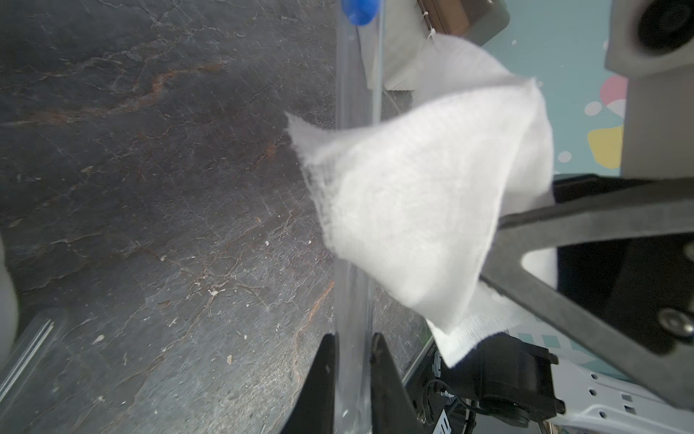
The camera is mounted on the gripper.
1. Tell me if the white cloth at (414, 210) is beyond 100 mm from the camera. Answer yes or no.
no
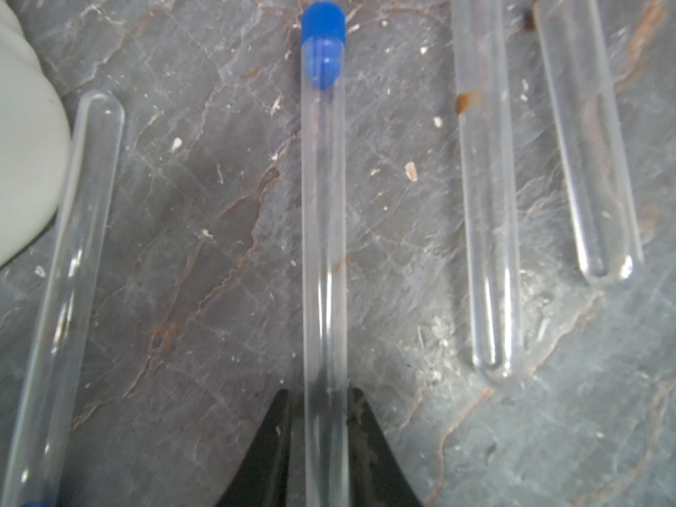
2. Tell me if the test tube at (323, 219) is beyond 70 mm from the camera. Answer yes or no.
yes
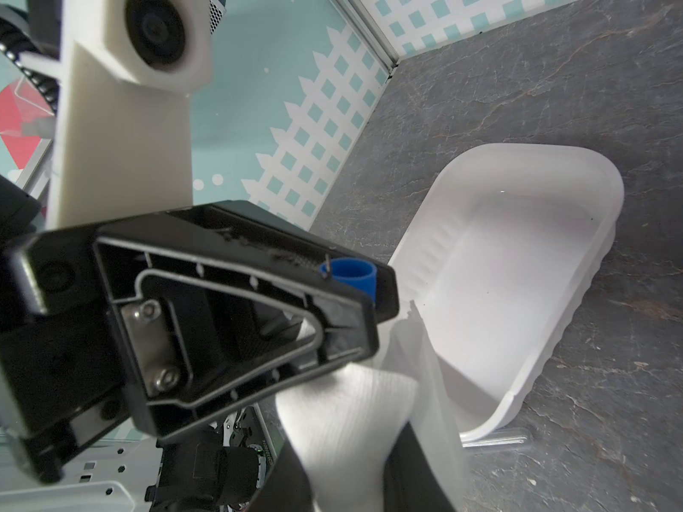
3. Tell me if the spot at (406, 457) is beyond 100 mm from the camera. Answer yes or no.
no
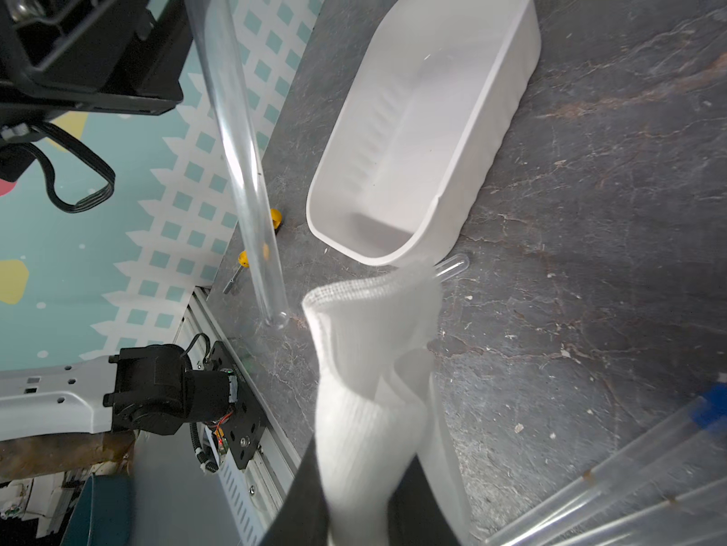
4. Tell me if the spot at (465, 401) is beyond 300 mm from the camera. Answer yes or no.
no
